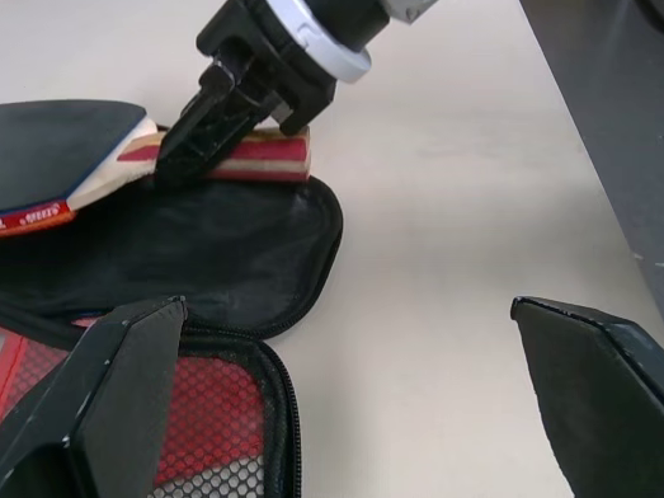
Q: Camera-to-spot at x=236, y=465 range?
A: About 17.1 centimeters.
Q: The spot at x=549, y=400 and the spot at x=197, y=484: how much farther off is the second one?
A: About 7.6 centimeters.
Q: From the spot at x=514, y=92, how far is the spot at x=42, y=308?
A: About 32.3 centimeters.
Q: Give the depth of the spot at x=394, y=357 relative to the camera.
A: About 20.4 centimeters.
